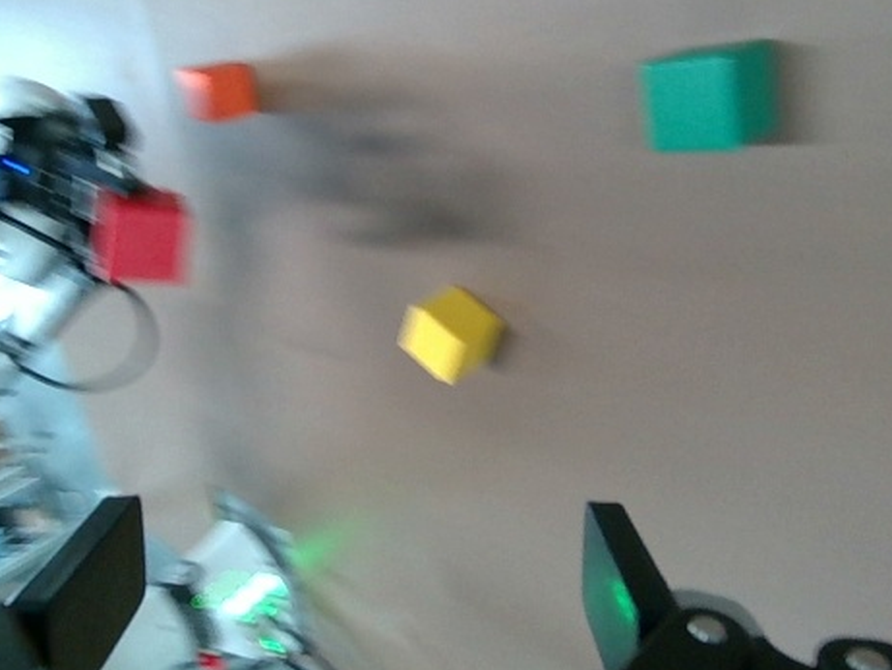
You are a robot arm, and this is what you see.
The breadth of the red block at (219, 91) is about 7cm.
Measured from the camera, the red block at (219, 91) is 72cm away.
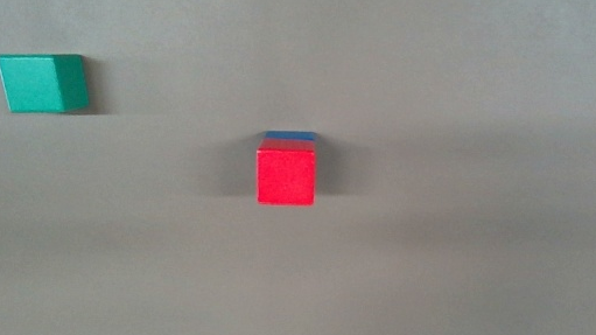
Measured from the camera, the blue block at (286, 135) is 44cm away.
